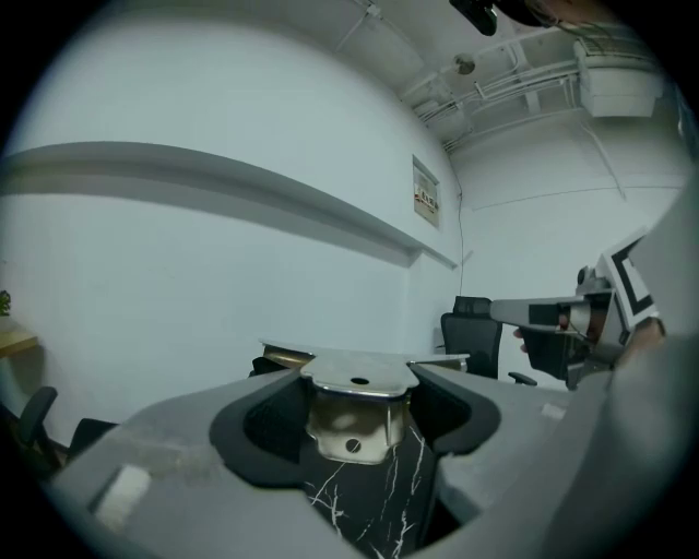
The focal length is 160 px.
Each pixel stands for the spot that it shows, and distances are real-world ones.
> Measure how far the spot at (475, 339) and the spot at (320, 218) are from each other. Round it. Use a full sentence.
From the spot at (475, 339) to the spot at (320, 218) it is 130 cm.
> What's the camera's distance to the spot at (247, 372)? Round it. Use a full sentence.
In camera coordinates, the spot at (247, 372) has a depth of 57 cm.
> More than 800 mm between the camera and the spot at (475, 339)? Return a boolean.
True
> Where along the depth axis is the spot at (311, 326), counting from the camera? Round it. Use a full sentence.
The range from the camera to the spot at (311, 326) is 75 cm.
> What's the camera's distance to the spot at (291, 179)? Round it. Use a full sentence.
The spot at (291, 179) sits 54 cm from the camera.
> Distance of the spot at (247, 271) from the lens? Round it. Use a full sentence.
The spot at (247, 271) sits 59 cm from the camera.
